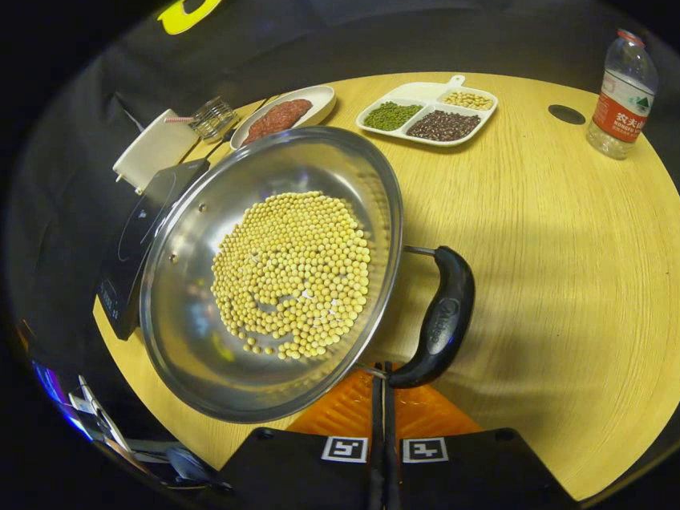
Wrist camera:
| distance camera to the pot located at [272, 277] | 220 mm |
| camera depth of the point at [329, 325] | 180 mm |
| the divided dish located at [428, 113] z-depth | 257 mm |
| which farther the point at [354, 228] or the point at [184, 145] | The point at [184, 145] |
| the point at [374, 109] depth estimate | 301 mm |
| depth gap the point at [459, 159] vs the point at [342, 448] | 160 mm |
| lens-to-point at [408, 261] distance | 192 mm |
